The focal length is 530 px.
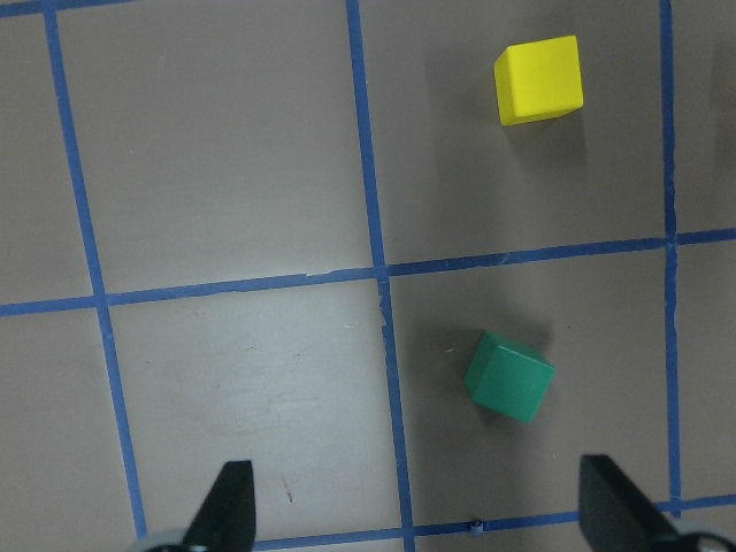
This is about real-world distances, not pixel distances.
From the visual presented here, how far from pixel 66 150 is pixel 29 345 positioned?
169mm

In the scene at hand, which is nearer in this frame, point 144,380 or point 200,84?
point 200,84

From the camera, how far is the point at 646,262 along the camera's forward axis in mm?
443

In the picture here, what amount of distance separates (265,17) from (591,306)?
353 mm

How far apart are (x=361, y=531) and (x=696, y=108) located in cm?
45.6

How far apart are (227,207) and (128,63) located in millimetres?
135

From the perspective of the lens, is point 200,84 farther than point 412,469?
No

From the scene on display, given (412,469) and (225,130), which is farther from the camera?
(412,469)

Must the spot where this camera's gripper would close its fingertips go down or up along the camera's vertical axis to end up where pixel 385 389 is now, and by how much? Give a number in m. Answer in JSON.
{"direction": "down", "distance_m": 0.038}

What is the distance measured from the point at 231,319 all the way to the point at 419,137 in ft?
0.71

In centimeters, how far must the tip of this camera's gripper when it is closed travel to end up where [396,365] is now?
29.7

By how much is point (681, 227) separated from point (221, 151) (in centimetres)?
38.2

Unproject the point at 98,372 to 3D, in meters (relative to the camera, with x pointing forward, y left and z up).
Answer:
(0.458, 0.234, -0.081)

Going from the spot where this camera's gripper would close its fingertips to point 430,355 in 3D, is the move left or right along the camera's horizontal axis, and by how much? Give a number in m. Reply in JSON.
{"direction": "right", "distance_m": 0.038}

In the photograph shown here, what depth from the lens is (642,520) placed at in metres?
0.11

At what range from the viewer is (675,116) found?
42.6cm

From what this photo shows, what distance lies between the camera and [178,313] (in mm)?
450

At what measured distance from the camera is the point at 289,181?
43.4cm

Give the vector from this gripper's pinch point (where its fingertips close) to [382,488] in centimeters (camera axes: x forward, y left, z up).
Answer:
(31.3, 0.2, -12.9)

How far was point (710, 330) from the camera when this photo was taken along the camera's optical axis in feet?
1.48

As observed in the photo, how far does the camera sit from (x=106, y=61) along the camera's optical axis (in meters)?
0.42

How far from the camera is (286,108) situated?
1.398ft

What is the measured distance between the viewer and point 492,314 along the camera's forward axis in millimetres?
450

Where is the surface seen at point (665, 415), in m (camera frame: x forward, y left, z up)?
(0.463, -0.256, -0.120)

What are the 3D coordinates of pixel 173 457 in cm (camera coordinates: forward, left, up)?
(46.9, 17.4, -15.8)
